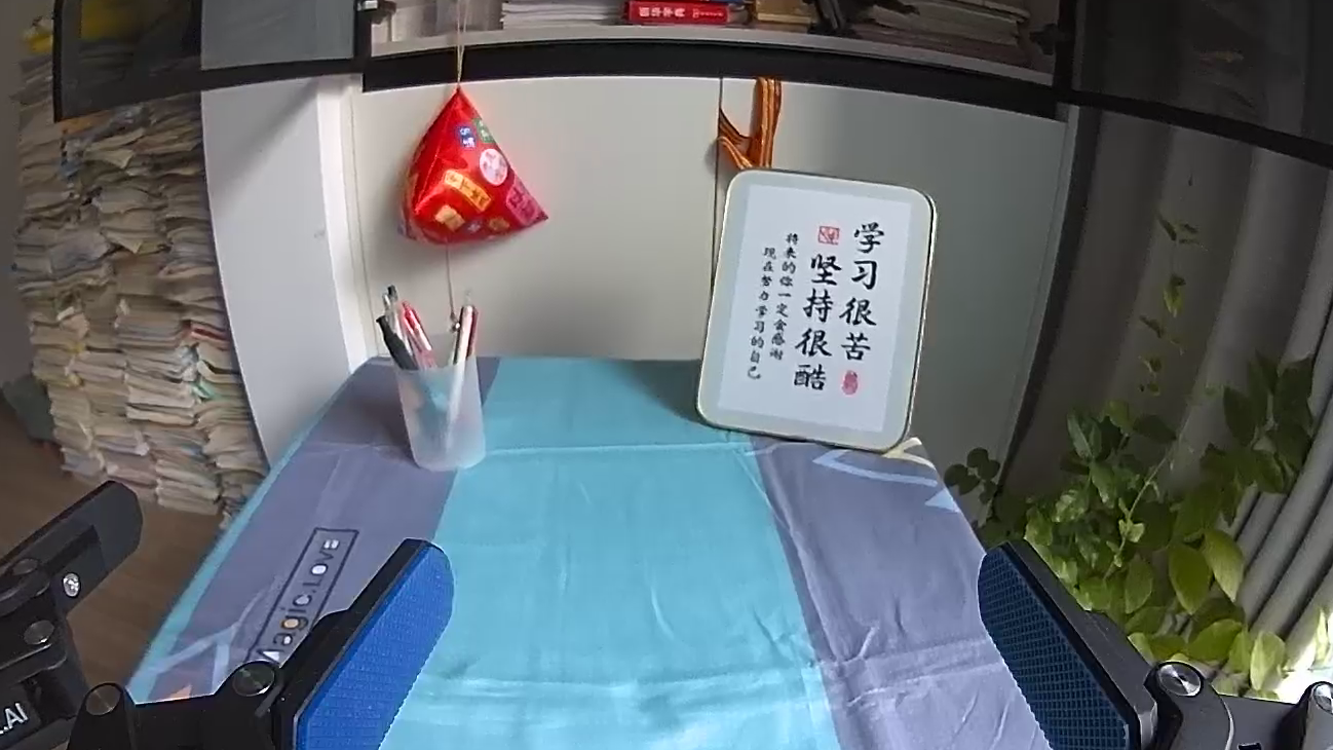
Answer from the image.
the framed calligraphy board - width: 0.192 m
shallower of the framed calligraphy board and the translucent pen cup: The translucent pen cup
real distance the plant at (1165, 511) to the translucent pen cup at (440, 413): 0.720 m
